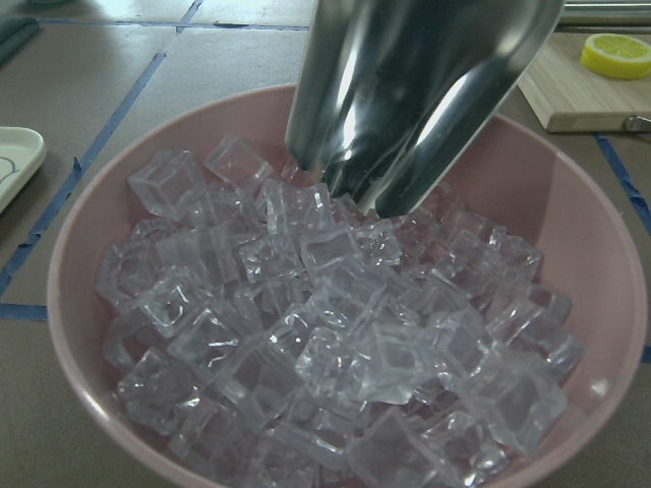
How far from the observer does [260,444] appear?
6.45 inches

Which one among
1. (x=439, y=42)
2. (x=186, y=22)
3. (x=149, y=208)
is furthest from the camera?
(x=186, y=22)

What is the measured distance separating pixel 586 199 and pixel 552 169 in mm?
22

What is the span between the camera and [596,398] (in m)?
0.14

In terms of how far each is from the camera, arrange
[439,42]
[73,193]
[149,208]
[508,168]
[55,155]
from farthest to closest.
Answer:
[55,155], [73,193], [508,168], [149,208], [439,42]

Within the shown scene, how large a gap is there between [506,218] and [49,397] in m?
0.24

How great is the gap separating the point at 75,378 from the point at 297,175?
0.15 metres

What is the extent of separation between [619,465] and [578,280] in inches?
3.44

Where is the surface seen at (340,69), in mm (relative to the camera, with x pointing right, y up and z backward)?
(5, 66, -177)

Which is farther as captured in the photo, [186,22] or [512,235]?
[186,22]

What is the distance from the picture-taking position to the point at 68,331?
143 mm

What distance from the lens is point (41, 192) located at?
33.2 cm

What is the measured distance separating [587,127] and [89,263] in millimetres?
377

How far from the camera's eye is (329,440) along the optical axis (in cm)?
16.3

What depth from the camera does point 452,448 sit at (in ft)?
0.51

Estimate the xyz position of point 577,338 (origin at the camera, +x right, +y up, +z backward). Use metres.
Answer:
(0.093, -0.034, -0.175)

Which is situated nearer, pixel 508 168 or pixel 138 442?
pixel 138 442

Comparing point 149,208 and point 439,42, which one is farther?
point 149,208

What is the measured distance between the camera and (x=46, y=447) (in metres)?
0.21

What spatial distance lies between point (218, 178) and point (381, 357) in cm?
12.1

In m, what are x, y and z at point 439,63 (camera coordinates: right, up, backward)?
(0.041, 0.067, -0.172)

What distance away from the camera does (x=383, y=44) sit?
0.17m

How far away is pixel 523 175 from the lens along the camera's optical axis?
218mm
